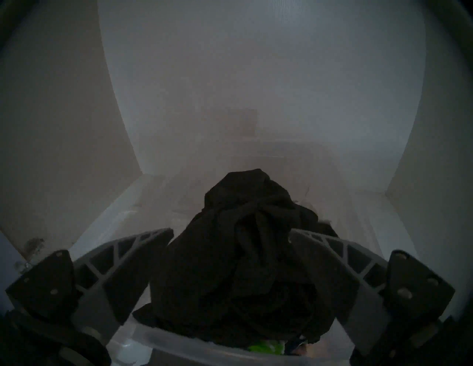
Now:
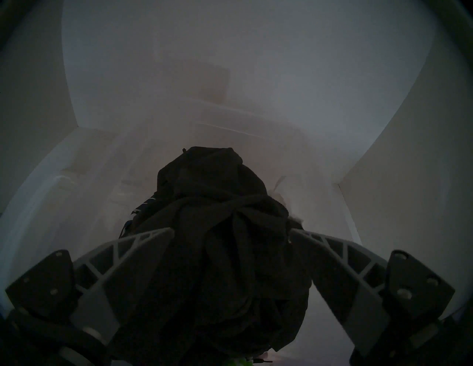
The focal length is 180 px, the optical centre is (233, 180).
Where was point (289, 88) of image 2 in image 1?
[308, 112]
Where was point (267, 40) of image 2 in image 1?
[279, 78]
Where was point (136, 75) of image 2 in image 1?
[184, 127]
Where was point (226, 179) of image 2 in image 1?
[253, 189]
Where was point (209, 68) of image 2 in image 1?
[238, 111]
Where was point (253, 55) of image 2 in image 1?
[271, 93]
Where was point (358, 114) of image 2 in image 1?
[382, 119]
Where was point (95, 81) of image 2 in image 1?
[153, 135]
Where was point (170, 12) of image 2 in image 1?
[200, 74]
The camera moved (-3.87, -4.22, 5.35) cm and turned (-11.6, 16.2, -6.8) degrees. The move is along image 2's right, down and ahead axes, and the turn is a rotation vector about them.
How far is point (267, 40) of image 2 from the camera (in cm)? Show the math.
In image 1: (279, 78)
Lens distortion: too large to triangulate
Depth by eye ≈ 36.0 cm
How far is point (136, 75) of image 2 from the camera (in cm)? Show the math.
In image 1: (184, 127)
Lens distortion: too large to triangulate
Depth by eye ≈ 42.5 cm
